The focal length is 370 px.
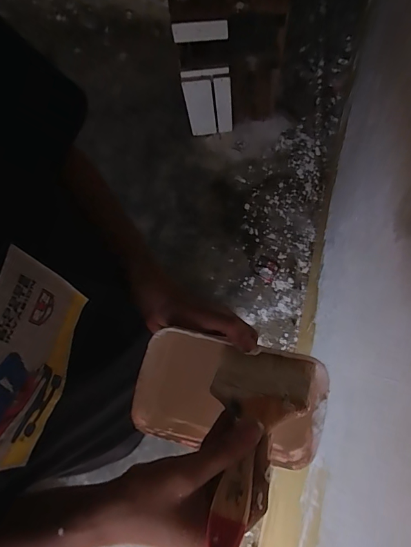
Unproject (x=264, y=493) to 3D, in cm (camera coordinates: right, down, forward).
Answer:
(4.7, 17.0, 29.1)

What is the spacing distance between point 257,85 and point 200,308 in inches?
49.21

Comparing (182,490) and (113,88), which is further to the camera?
(113,88)

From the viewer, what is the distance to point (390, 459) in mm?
504

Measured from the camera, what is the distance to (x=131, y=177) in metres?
1.569

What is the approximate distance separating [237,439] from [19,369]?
17.7 cm

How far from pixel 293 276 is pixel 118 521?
124.0 centimetres

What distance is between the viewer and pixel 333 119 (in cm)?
148.8

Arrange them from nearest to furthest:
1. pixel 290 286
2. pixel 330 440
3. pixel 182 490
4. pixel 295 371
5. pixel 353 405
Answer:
pixel 182 490
pixel 295 371
pixel 353 405
pixel 330 440
pixel 290 286

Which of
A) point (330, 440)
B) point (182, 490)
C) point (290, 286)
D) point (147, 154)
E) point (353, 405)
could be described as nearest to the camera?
point (182, 490)

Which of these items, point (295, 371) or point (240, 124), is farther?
point (240, 124)

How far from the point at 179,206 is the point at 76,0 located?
1047mm

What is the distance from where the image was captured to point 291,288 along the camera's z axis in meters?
1.435

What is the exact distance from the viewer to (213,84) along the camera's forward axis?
1307 millimetres

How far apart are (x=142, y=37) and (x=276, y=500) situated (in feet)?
6.208

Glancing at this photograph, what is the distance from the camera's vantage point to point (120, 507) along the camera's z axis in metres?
0.292

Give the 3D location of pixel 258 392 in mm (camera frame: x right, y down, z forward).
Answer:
(51, 111, 349)

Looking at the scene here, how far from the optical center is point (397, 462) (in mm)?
482

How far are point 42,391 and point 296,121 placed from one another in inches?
59.77

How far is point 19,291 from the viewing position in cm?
26.0

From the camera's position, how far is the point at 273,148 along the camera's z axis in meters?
1.540

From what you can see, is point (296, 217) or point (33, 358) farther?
point (296, 217)

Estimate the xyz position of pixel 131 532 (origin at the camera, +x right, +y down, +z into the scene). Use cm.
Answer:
(-5.3, 19.1, 28.8)
